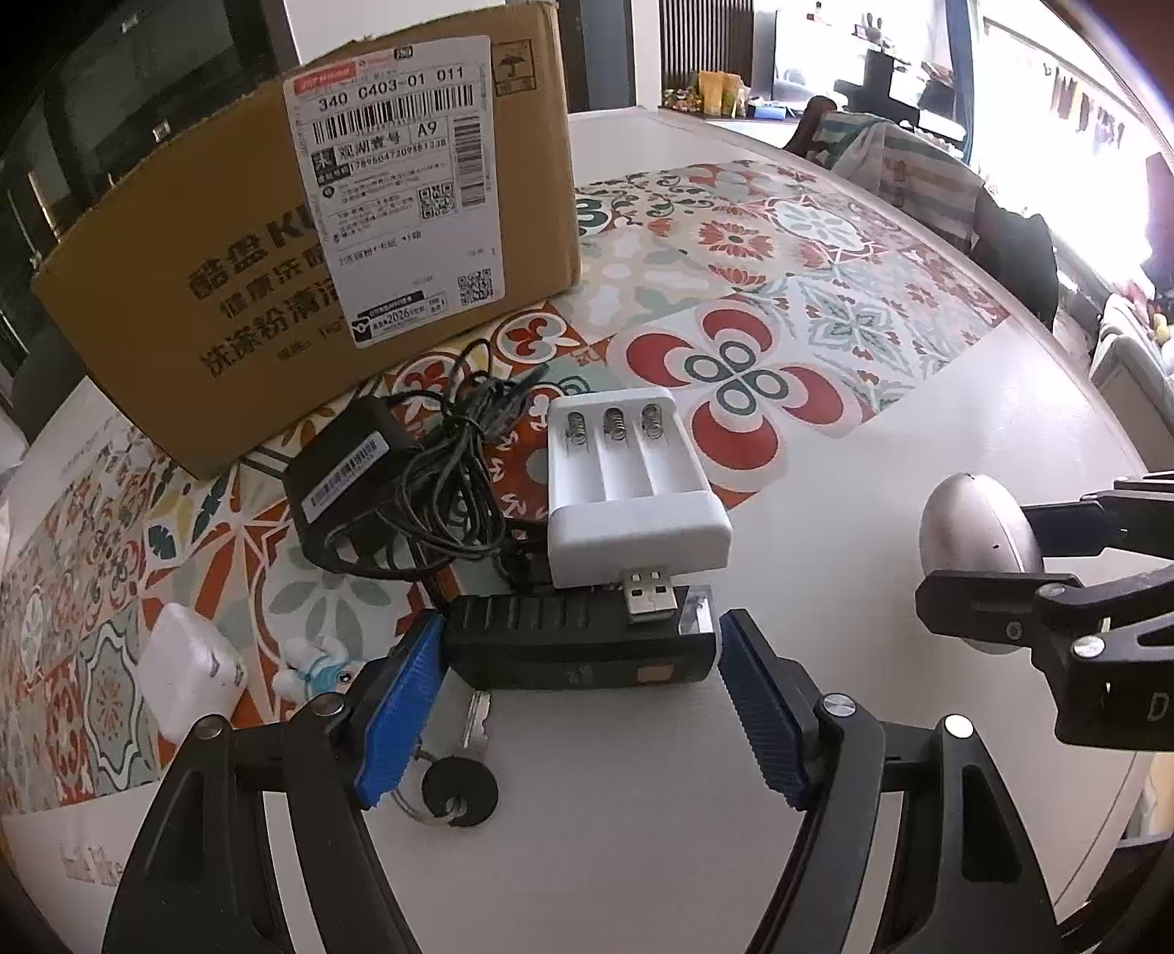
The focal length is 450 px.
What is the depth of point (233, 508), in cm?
17.0
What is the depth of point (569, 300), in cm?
21.7
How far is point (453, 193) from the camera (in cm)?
14.4
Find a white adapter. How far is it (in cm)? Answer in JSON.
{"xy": [637, 511], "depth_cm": 11.3}
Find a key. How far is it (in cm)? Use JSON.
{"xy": [458, 776], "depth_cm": 10.9}
